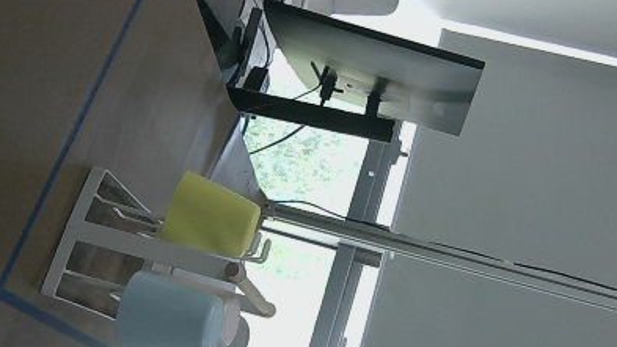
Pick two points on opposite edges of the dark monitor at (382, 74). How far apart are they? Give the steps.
Real span ~ 31.2 cm
Edge pixels: (278, 44), (470, 100)
Span in pixels = sqrt((470 - 278)**2 + (100 - 44)**2) = 200 px
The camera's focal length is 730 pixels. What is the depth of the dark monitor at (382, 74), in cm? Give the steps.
Distance = focal length * real span / span in pixels = 730 * 31.2 / 200 = 113.9 cm
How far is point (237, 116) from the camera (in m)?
1.149
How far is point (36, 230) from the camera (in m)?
0.647
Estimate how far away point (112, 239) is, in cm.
68.2
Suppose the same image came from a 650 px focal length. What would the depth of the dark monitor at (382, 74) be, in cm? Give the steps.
Distance = focal length * real span / span in pixels = 650 * 31.2 / 200 = 101.4 cm
